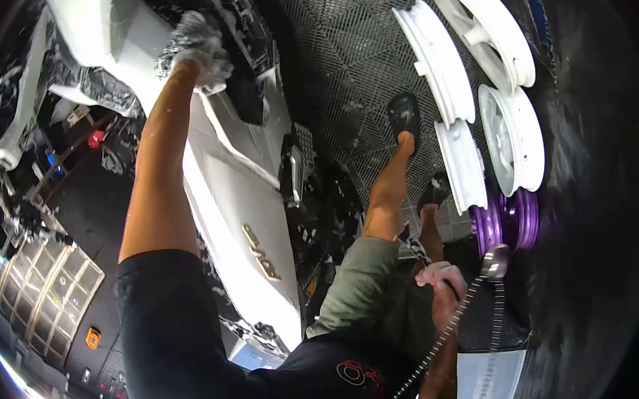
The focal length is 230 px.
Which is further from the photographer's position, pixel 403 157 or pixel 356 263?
pixel 403 157

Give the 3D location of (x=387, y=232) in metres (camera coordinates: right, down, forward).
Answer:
(0.157, 0.077, 0.511)

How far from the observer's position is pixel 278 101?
569 millimetres

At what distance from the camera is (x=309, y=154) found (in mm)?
736

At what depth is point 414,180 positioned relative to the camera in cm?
106.4

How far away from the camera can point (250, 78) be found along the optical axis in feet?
1.771

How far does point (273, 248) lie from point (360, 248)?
19.6 centimetres

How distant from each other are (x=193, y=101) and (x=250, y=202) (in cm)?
26.1

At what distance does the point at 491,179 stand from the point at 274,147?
0.987 meters

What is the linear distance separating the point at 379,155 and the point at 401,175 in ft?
1.104

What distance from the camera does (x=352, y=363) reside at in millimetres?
225

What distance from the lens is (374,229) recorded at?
20.67 inches

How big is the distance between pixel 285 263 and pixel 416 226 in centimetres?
100.0

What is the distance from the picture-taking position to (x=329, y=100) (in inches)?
35.20

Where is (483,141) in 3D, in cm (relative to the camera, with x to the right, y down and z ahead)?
(72.8, -25.1, 79.0)

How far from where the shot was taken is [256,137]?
485mm

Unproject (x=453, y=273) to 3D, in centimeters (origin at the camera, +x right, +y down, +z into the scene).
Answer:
(23.6, 13.1, 33.5)

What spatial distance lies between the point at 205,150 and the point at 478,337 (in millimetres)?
1269

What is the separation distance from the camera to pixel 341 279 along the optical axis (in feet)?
1.619
